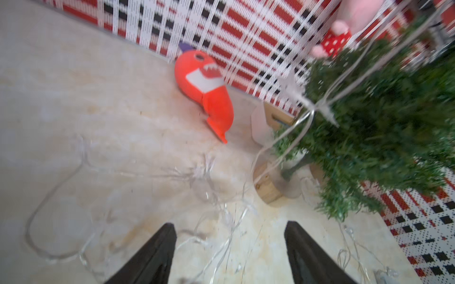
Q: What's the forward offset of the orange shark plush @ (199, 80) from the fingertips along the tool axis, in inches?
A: About 11.8 in along the axis.
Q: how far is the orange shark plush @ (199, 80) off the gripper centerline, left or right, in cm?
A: I'd say 6.5 cm to the left.
